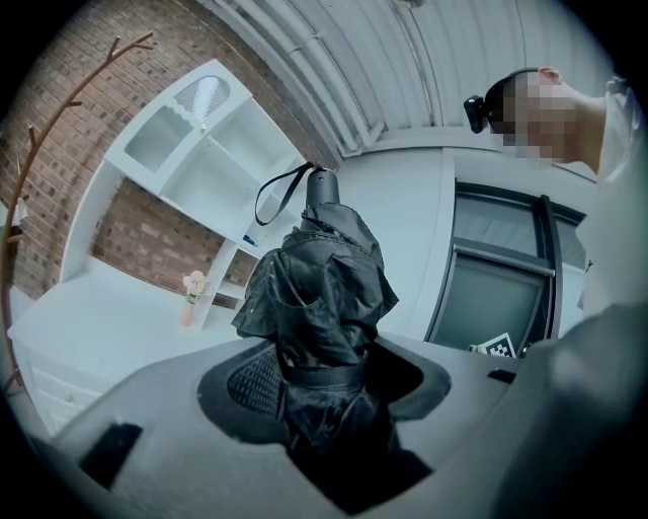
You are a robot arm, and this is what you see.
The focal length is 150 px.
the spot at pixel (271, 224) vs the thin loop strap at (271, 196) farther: the spot at pixel (271, 224)
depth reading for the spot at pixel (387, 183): 116.7 centimetres
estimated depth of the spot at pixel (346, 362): 6.9 centimetres
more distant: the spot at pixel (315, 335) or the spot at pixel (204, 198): the spot at pixel (204, 198)
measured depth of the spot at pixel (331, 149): 144.3 centimetres
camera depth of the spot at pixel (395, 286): 83.1 centimetres
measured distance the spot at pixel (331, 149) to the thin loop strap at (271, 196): 112.8 centimetres
